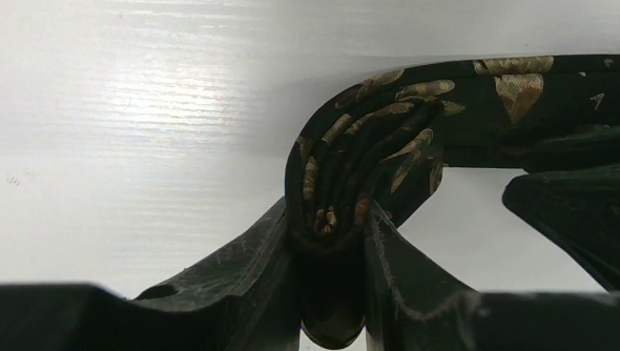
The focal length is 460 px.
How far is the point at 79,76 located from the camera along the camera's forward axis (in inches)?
7.55

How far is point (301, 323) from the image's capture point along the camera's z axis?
0.420 ft

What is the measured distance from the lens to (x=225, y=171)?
0.211 m

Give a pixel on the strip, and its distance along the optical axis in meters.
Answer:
(546, 77), 0.184 meters

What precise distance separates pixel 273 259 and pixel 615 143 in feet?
0.436

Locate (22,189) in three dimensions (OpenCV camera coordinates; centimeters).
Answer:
(-12.8, 0.6, 21.4)

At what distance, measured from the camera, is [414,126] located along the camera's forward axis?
6.63 inches

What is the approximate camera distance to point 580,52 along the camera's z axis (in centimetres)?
19.0

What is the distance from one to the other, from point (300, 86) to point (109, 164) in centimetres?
9.1

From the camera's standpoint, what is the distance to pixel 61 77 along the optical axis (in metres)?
0.192

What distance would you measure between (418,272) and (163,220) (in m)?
0.163

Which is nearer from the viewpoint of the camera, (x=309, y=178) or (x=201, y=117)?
(x=309, y=178)

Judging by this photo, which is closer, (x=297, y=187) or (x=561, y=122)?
(x=297, y=187)

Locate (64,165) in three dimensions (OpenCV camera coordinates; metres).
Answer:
(-0.108, -0.005, 0.209)

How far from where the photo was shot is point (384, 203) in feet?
0.491

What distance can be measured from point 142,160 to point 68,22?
0.204 feet

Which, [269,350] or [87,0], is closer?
[269,350]

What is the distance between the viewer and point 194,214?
221 millimetres
